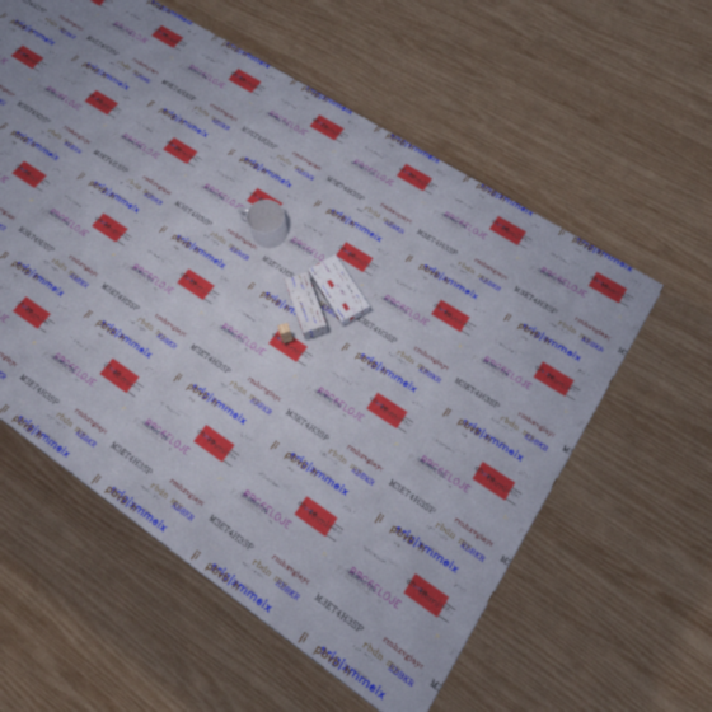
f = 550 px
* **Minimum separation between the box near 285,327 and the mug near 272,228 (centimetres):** 18.0
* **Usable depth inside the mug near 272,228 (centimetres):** 5.2
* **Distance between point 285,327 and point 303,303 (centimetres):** 6.2
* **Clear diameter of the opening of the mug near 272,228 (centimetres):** 6.9
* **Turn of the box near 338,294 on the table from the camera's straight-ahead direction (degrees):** 31
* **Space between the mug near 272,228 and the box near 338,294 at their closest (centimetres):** 8.6
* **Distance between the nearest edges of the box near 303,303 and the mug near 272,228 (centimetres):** 8.7
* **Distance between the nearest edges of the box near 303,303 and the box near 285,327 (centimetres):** 2.0
